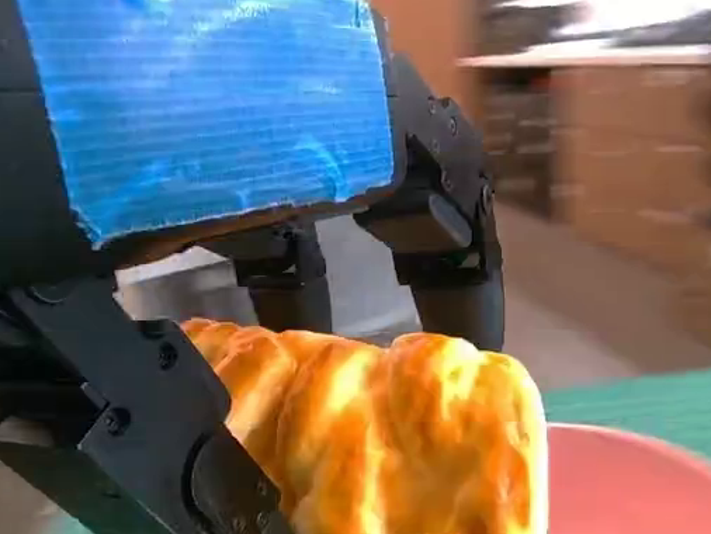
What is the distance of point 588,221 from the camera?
2506 mm

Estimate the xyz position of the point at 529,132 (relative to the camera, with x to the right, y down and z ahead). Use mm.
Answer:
(912, -704, 2863)

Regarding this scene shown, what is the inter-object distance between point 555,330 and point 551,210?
112.2 cm

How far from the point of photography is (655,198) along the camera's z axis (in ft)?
6.852

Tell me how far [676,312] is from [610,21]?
1.342 metres

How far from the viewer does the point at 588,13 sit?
2.472 metres

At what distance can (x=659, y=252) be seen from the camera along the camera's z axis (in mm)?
2113

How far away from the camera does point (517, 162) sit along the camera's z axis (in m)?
3.007

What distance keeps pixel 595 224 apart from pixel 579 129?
430mm

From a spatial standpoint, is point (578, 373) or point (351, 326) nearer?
point (351, 326)

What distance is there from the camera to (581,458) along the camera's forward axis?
27.9 centimetres

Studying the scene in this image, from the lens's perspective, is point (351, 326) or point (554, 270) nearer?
point (351, 326)

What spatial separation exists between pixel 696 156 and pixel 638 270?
20.63 inches

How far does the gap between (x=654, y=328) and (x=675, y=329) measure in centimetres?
6.4

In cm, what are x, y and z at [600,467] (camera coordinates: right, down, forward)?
(12.8, 10.5, 27.5)

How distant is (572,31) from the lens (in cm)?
257.3

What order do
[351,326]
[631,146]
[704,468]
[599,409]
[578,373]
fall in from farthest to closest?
[631,146] → [578,373] → [351,326] → [599,409] → [704,468]

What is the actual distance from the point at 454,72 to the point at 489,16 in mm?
317

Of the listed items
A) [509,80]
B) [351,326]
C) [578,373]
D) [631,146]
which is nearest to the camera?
[351,326]

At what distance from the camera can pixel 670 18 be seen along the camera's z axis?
2.078 m

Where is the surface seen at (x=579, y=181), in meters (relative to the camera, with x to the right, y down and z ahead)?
(1.041, -0.395, 2.510)

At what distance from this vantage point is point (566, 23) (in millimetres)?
2586

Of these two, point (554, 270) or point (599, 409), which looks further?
point (554, 270)
